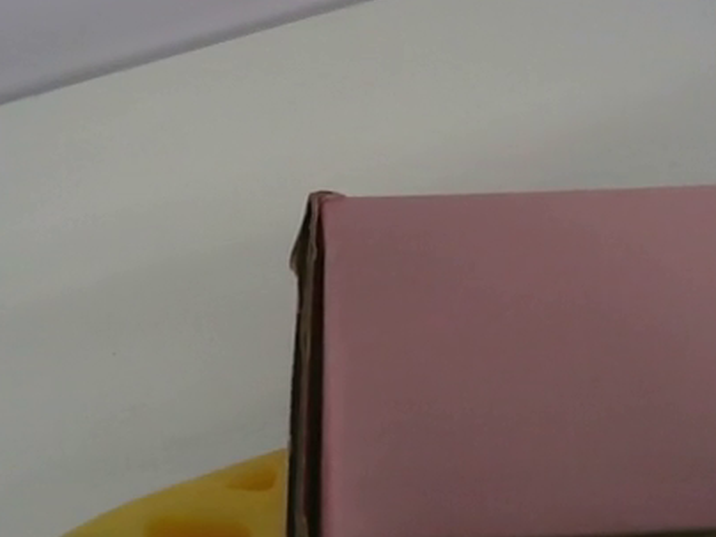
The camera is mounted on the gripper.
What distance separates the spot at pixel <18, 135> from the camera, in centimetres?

40.1cm

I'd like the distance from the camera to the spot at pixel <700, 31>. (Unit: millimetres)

369mm

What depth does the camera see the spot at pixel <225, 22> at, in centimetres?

45.6cm

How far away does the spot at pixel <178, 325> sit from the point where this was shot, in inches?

11.6in

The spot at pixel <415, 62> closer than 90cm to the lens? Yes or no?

Yes

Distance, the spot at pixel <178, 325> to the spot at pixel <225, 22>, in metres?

0.250m

